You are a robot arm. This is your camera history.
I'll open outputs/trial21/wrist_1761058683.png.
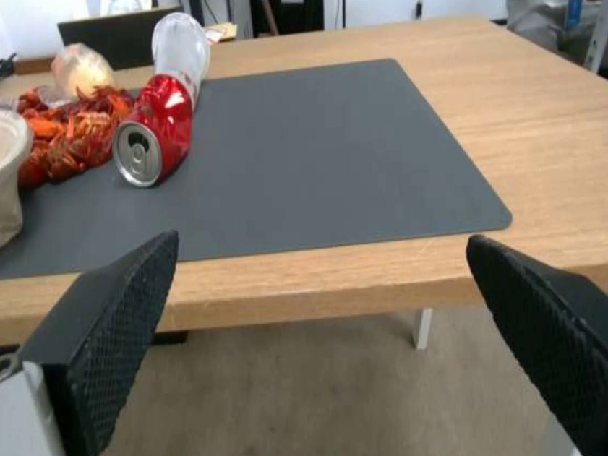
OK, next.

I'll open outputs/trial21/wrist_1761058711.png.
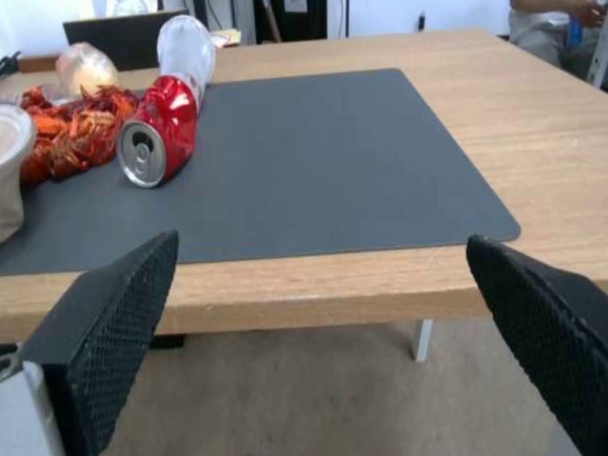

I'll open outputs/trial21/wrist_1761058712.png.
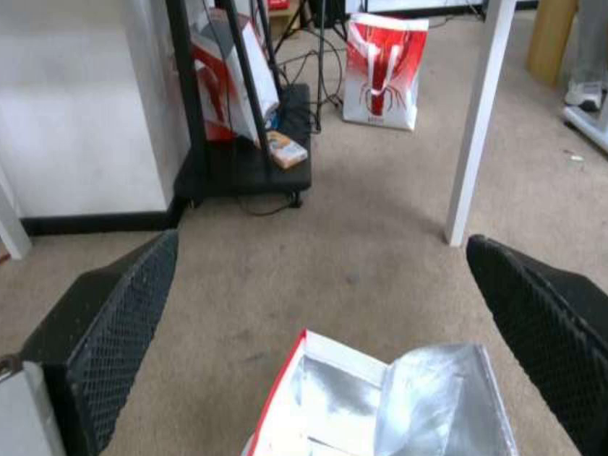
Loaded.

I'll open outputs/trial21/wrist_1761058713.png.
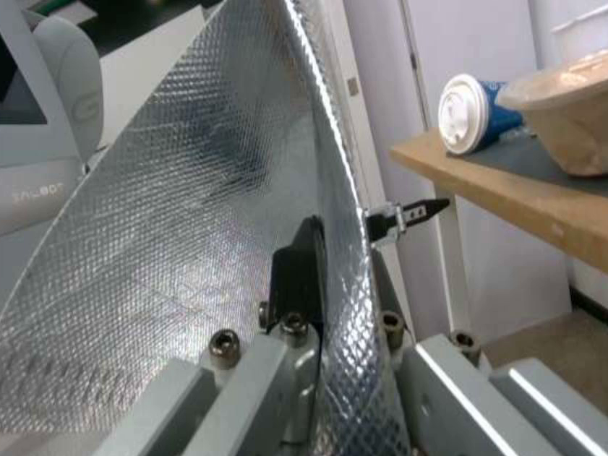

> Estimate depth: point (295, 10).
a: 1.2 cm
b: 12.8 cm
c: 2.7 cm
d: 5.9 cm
b: 12.8 cm
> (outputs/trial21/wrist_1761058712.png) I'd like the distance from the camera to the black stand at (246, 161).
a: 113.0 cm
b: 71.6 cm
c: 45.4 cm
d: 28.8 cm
a: 113.0 cm
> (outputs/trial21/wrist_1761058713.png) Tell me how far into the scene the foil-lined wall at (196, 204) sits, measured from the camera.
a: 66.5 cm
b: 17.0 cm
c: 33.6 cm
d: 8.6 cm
b: 17.0 cm
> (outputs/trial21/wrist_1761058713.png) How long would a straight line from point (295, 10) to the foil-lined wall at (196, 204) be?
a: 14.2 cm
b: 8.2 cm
b: 8.2 cm
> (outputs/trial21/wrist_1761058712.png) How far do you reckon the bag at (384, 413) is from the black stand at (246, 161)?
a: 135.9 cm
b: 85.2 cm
b: 85.2 cm
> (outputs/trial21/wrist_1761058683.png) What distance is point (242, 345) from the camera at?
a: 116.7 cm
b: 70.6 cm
a: 116.7 cm
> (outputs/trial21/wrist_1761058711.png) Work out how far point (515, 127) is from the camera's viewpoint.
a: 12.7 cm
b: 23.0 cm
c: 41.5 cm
c: 41.5 cm
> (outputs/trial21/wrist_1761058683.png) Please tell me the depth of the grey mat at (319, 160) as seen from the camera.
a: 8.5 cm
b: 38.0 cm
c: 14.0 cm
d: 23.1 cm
b: 38.0 cm
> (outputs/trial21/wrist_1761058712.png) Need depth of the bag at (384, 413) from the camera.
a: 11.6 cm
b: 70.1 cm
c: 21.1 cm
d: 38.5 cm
d: 38.5 cm
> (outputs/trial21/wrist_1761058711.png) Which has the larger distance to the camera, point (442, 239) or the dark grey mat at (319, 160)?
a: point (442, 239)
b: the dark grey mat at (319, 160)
b: the dark grey mat at (319, 160)
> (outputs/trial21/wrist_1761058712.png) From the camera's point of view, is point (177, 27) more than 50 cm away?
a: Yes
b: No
a: Yes
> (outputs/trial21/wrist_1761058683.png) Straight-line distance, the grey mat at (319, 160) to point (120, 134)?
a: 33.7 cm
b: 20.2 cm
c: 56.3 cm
b: 20.2 cm
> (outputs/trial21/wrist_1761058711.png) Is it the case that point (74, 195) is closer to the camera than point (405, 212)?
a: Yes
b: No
b: No
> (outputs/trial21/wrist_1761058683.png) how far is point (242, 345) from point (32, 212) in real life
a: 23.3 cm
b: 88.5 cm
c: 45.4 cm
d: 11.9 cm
b: 88.5 cm
